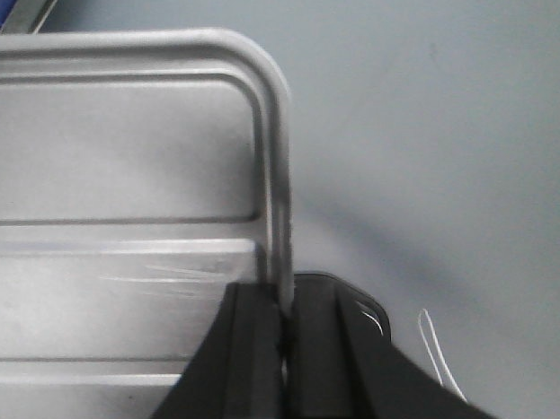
What's the 3D distance the spot at pixel x=364, y=325 to the spot at pixel x=30, y=393? Roughly 111 mm.
Figure out whether the spot at pixel x=264, y=55 or the spot at pixel x=510, y=272 is nearer the camera. The spot at pixel x=264, y=55.
How far is the spot at pixel x=213, y=231 from the spot at pixel x=187, y=200? Roughly 11 mm.
distance camera the spot at pixel x=30, y=393 Roughly 140 mm.
Please determine how far apart the spot at pixel x=510, y=272 and the spot at pixel x=140, y=409 are. Roughly 910 mm.
At what distance from the camera does the spot at pixel x=213, y=231 appear? Roughly 118 mm.
please estimate depth for the spot at pixel x=140, y=409 Roughly 138 mm.
What's the range from the camera to the spot at pixel x=187, y=200? Roughly 115 mm.
